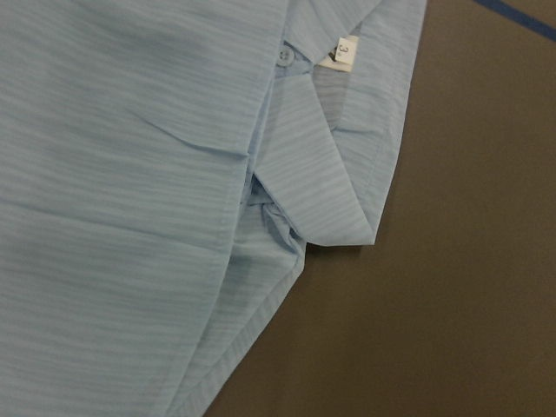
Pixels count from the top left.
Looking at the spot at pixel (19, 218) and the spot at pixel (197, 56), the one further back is the spot at pixel (197, 56).
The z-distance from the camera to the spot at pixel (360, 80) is 245 mm.
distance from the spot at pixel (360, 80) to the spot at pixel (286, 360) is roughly 169 mm
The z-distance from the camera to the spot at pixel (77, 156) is 202 mm.
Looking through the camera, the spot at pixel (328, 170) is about 231 mm away.
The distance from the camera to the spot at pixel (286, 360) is 217 mm.
